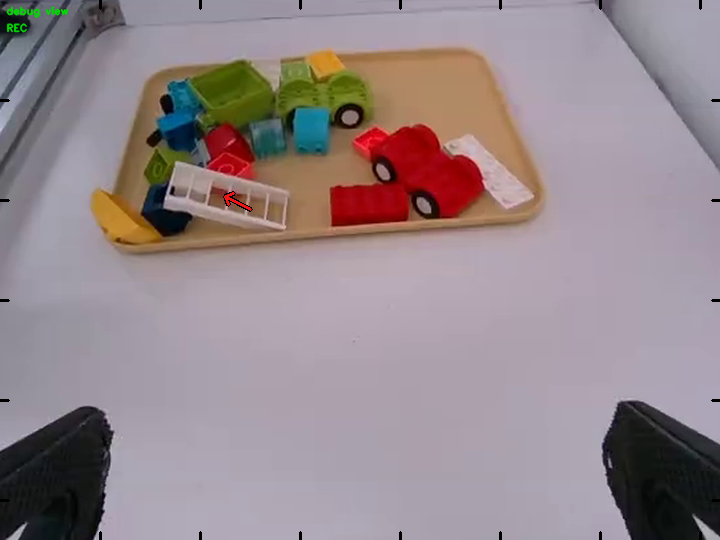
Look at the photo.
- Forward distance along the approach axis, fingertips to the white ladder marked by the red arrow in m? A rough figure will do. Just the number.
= 0.34
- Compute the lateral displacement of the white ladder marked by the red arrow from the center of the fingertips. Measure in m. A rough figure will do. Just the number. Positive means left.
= 0.11
